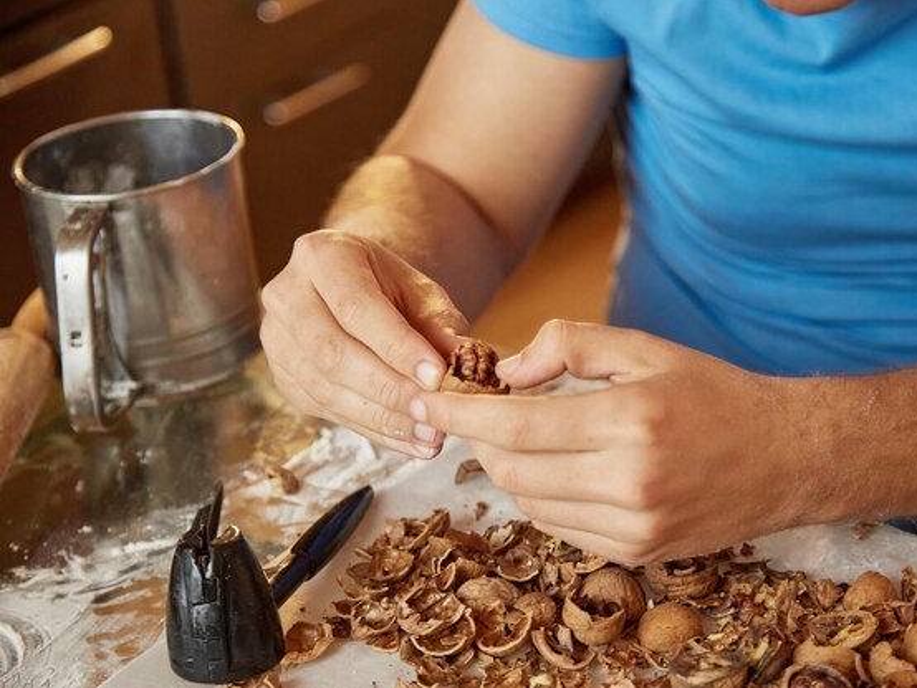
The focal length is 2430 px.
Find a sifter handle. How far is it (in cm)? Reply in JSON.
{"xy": [83, 324], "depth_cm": 131.3}
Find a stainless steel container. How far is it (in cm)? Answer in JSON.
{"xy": [141, 257], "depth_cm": 132.6}
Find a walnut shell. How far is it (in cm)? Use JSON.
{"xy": [669, 627], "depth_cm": 115.5}
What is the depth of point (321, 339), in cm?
121.1
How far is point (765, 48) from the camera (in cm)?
136.5
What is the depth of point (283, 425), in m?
1.362
